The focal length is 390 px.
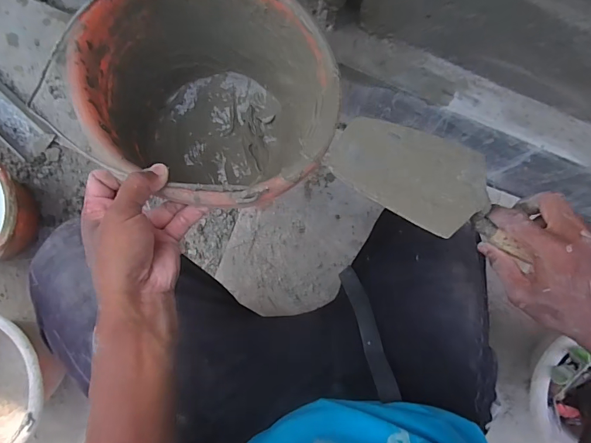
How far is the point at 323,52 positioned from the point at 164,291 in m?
0.27

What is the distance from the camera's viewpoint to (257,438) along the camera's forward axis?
382mm

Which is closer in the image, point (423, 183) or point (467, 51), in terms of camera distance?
point (423, 183)

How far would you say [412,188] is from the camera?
1.163 ft

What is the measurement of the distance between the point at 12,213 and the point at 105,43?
41.7 cm

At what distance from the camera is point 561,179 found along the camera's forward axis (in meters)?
0.59

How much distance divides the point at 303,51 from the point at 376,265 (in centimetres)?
29.2

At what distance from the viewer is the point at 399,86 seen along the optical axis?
21.65 inches

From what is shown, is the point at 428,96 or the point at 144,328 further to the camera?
the point at 428,96

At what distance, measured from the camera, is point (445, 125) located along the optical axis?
23.09 inches

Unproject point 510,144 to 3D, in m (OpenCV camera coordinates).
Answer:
(0.295, -0.103, 0.558)

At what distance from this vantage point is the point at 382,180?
0.35m

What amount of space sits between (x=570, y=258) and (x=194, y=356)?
0.35m

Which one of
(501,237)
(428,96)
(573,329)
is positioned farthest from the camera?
(428,96)

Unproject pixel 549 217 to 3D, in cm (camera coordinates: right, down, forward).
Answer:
(21.9, -0.2, 34.8)

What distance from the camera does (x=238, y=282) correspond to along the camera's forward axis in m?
0.75

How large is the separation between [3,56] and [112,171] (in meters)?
0.66

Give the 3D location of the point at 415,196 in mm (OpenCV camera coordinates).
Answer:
(105, -21, 353)

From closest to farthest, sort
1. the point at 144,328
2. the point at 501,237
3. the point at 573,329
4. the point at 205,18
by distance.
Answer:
the point at 144,328, the point at 573,329, the point at 501,237, the point at 205,18

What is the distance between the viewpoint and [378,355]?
1.464 ft

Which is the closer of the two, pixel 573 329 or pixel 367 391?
pixel 573 329

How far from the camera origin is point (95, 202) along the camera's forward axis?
314mm

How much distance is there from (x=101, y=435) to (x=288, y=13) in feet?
1.35
